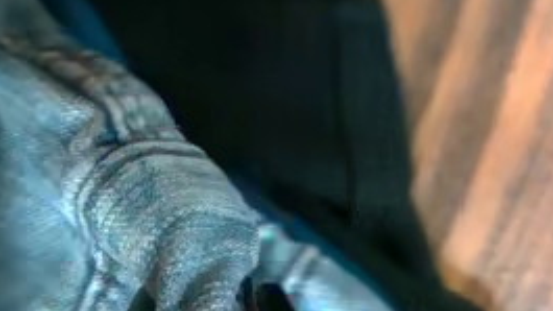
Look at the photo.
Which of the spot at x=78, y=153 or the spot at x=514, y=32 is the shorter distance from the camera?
The spot at x=78, y=153, it seems.
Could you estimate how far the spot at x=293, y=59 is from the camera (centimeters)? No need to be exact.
The spot at x=293, y=59 sits about 12 cm away.
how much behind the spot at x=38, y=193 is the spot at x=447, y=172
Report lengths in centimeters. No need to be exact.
The spot at x=447, y=172 is farther by 3 cm.
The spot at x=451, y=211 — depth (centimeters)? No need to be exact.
It's 14 cm away.
